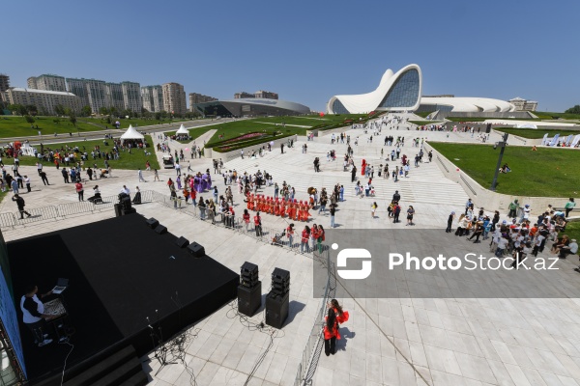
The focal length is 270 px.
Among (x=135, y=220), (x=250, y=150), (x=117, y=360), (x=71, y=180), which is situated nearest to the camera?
(x=117, y=360)

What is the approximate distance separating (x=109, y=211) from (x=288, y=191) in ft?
39.0

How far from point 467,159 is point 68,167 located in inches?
1728

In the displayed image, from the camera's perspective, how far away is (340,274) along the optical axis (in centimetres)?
1083

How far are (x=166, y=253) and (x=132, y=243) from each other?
1.76 meters

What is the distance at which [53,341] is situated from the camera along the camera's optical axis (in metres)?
6.25

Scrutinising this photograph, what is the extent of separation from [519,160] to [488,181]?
11480mm

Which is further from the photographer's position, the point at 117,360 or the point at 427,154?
the point at 427,154

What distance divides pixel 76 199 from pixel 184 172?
1137 centimetres

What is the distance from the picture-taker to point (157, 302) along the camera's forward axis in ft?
24.8

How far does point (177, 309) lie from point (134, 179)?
22.2 meters

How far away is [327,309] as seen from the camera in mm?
8727

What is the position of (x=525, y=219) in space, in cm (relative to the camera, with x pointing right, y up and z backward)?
(1262, -143, -1445)

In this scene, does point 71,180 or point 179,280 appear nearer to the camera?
point 179,280

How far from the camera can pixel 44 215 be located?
1591cm

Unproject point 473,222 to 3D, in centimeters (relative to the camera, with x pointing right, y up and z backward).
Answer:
(989, -159, -1455)

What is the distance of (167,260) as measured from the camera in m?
9.62

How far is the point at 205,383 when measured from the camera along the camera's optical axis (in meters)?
6.21

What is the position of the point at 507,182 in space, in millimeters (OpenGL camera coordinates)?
(17442, 812, -21562)

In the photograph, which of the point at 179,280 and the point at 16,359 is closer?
the point at 16,359

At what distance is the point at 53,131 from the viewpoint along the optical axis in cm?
6384

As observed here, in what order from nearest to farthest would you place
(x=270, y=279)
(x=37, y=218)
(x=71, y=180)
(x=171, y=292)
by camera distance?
1. (x=171, y=292)
2. (x=270, y=279)
3. (x=37, y=218)
4. (x=71, y=180)

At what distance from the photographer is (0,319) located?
14.6 ft
